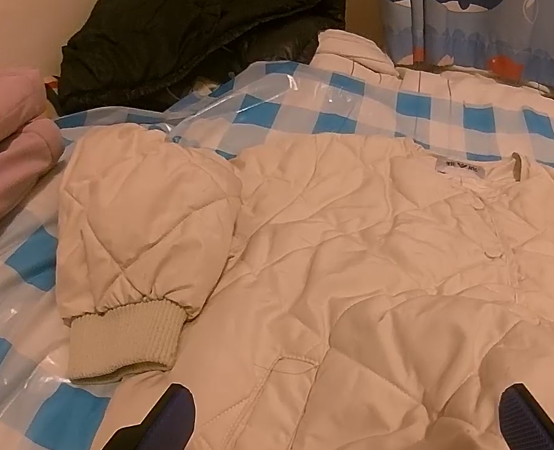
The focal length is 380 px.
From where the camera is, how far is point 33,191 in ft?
1.063

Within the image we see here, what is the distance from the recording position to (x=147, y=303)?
0.255 m

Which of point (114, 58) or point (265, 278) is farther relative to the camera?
point (114, 58)

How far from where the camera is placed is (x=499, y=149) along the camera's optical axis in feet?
1.681

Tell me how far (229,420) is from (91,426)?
0.329 ft

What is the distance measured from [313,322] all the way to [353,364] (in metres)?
0.045

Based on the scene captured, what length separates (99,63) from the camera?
55.3cm

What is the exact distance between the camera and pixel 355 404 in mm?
194

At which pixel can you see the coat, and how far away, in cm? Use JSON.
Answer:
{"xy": [409, 275], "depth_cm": 28.0}

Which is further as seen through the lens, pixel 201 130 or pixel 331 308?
pixel 201 130

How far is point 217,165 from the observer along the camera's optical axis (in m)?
0.391

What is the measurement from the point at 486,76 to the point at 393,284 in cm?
79.6

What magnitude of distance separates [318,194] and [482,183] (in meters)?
0.206

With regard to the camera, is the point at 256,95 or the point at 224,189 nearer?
the point at 224,189

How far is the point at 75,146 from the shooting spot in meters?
0.372

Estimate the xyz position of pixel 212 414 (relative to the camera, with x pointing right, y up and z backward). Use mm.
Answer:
(-42, -109, -202)

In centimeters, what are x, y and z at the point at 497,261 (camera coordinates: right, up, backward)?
(18.7, -2.7, -28.5)

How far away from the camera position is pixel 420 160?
45.5 cm
